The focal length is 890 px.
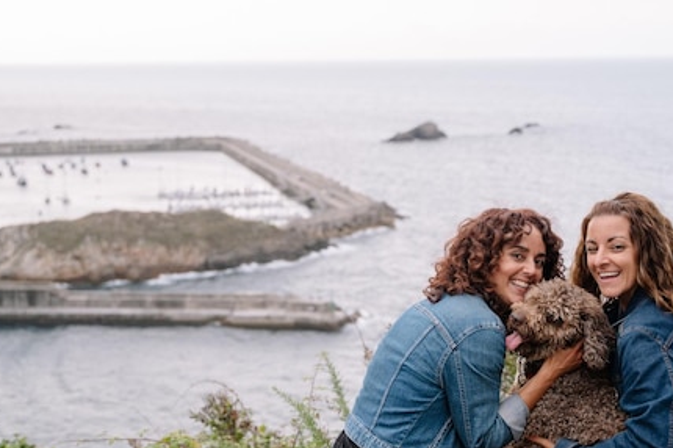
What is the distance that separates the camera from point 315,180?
7393 centimetres

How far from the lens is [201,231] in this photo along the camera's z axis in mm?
46004

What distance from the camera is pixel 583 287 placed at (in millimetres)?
4503

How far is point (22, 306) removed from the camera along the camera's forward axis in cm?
3680

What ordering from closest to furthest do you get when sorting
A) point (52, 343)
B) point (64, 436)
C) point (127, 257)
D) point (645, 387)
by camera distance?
point (645, 387) → point (64, 436) → point (52, 343) → point (127, 257)

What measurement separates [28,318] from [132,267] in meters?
7.91

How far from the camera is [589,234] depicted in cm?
428

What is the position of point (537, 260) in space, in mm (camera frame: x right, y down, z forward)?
(984, 180, 4358)

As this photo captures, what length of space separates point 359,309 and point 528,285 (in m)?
32.0

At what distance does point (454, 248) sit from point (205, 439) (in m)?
4.51

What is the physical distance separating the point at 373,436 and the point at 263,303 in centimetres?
3174

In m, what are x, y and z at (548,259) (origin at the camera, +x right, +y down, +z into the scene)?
(1.06, 0.18, 4.44)

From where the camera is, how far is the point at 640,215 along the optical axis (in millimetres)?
4147

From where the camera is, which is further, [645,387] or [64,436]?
[64,436]

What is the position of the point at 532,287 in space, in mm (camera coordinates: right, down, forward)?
(905, 292, 4100)

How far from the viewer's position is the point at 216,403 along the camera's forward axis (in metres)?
8.69

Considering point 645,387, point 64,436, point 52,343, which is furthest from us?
point 52,343

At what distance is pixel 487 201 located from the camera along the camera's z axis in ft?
208

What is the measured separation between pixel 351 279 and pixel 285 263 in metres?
5.05

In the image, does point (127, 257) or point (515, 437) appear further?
point (127, 257)

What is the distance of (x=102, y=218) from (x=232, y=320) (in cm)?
1313

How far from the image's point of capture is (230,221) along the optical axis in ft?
157
